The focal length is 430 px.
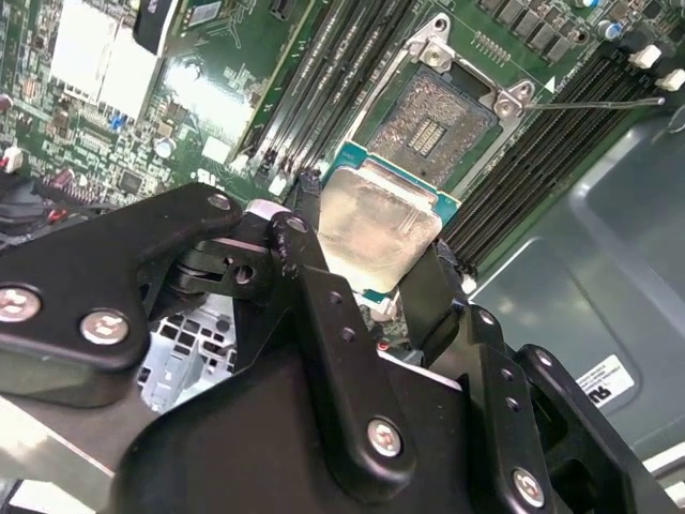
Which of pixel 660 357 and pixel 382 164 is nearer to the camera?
pixel 382 164

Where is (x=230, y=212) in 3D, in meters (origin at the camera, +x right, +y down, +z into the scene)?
(-0.026, -0.010, 0.103)

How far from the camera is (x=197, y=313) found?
0.324 m

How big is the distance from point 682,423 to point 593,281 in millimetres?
78

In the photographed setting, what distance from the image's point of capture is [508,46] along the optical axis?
20.5cm

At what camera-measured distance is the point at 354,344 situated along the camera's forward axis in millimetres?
77

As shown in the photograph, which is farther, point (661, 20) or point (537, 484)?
point (661, 20)

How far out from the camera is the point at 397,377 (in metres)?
0.085

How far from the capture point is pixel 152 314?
9.3 centimetres

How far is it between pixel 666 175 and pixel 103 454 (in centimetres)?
24.7

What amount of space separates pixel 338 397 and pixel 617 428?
0.156 m

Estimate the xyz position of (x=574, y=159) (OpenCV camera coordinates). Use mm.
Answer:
(129, -53, 233)

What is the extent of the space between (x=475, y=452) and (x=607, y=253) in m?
0.176

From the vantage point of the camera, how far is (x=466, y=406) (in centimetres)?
8.7

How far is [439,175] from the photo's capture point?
24.1 centimetres

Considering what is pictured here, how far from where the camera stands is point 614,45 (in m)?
0.200

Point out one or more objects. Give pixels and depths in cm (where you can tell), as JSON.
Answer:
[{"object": "cpu", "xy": [375, 227], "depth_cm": 14.4}, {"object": "thin wire lever", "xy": [599, 104]}]

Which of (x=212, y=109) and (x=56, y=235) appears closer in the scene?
(x=56, y=235)
